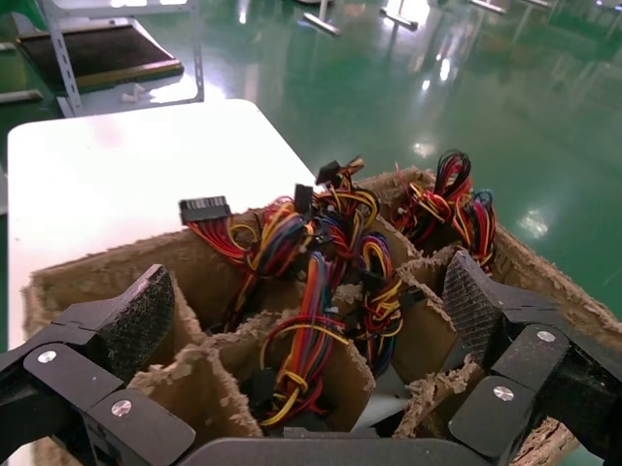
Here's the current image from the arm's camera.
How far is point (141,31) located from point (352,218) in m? 1.943 m
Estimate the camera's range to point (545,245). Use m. 1.845 m
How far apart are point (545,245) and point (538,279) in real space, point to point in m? 1.661 m
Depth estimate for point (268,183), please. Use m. 0.842 m
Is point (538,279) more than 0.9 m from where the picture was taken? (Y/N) N
